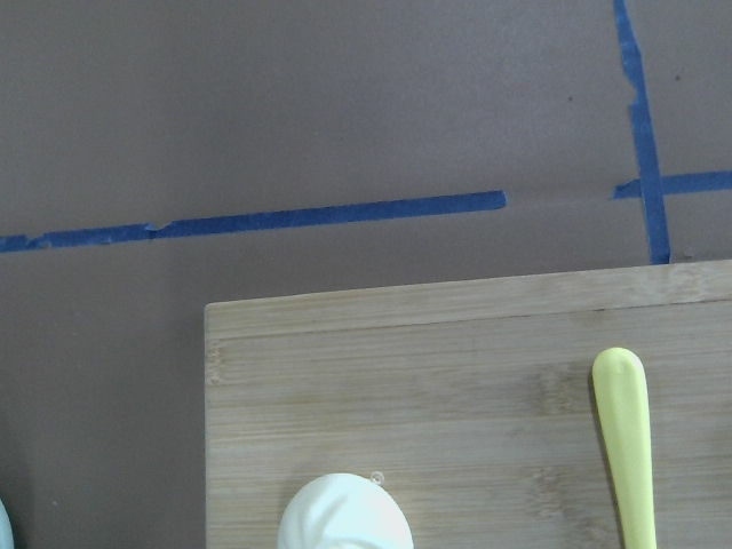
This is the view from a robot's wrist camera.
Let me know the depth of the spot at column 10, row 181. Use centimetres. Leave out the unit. 32.0
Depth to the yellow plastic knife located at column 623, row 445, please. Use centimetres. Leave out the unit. 23.0
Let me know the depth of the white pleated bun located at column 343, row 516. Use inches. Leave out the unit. 8.7
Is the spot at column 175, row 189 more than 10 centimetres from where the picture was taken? yep
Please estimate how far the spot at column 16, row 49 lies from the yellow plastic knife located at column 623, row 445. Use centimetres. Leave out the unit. 41.3
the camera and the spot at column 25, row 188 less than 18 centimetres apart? nope
